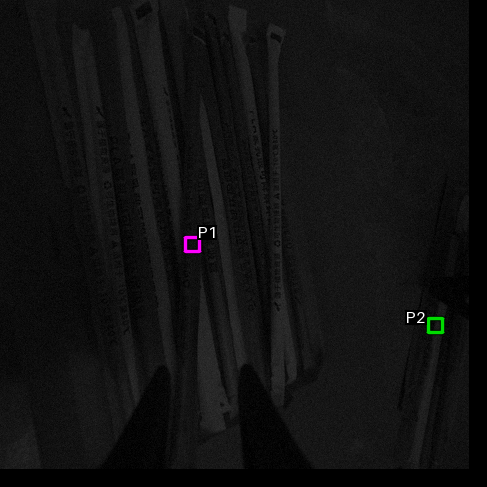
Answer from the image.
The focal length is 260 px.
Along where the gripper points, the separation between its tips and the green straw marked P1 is 2.5 in.
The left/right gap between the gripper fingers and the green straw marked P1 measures 0.3 in left.
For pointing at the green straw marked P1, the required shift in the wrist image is up.
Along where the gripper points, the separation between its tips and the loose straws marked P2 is 5.2 in.
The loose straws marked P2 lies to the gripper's right.
